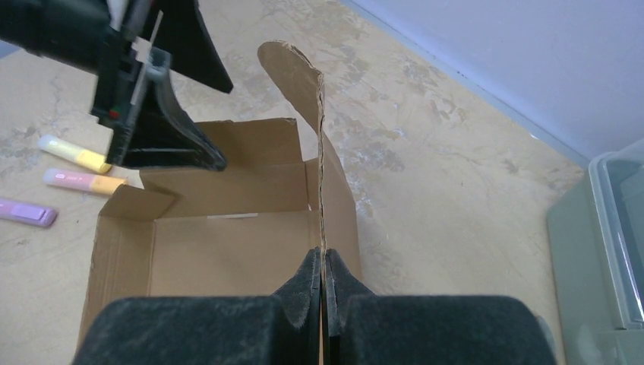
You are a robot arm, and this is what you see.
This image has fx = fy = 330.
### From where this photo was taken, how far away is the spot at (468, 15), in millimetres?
about 480 mm

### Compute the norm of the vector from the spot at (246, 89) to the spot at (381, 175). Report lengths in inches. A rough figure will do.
about 10 in

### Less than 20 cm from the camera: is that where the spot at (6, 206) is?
no

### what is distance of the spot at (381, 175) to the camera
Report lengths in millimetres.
about 448 mm

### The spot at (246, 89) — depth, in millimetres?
about 515 mm

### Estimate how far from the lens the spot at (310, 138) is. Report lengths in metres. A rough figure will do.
about 0.47 m

